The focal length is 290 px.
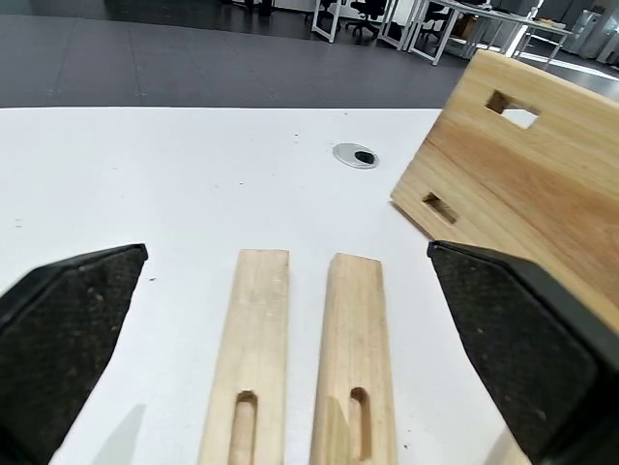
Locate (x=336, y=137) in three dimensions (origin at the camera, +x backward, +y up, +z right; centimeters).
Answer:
(-42.6, 16.0, 3.8)

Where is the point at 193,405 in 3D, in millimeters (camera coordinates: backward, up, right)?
(-152, -82, -60)

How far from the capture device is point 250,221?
0.263 meters

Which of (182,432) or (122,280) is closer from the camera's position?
(122,280)

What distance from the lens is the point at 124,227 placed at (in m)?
0.232

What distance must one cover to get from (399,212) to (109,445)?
0.295m

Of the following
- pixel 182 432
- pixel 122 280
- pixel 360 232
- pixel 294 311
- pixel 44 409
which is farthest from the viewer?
pixel 360 232

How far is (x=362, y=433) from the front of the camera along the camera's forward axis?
0.478ft

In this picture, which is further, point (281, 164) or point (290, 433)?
point (281, 164)

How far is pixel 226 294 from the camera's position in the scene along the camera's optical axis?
0.202 metres

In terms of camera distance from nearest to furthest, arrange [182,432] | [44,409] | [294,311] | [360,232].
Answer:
1. [44,409]
2. [182,432]
3. [294,311]
4. [360,232]

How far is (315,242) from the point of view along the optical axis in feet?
0.848

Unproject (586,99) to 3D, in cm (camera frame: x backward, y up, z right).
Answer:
(-18.0, 9.2, 17.3)

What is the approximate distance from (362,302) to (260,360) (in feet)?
0.248

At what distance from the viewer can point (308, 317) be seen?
0.201 m

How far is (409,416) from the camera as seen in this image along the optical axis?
0.167m

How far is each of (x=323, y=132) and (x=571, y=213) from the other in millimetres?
316

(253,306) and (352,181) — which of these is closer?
(253,306)

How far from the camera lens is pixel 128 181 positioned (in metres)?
0.272

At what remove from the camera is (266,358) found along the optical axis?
16.4 cm

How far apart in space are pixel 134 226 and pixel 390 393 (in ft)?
0.723

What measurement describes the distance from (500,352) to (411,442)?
0.122 meters

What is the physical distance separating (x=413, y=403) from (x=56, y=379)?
0.564ft
